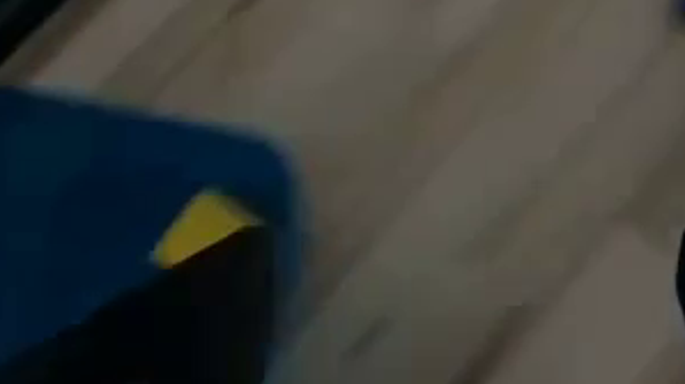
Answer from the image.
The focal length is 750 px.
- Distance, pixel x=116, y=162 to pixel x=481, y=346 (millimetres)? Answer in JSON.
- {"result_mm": 161}
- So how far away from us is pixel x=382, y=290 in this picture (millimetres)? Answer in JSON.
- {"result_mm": 300}
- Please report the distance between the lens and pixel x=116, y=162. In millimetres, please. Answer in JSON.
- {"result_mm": 305}
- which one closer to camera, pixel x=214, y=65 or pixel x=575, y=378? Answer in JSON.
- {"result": "pixel x=575, y=378"}
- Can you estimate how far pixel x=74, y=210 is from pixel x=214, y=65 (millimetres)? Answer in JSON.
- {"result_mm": 84}
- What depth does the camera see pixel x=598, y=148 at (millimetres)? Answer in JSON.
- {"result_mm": 301}
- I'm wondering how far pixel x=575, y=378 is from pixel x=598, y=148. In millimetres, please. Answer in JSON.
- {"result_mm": 93}
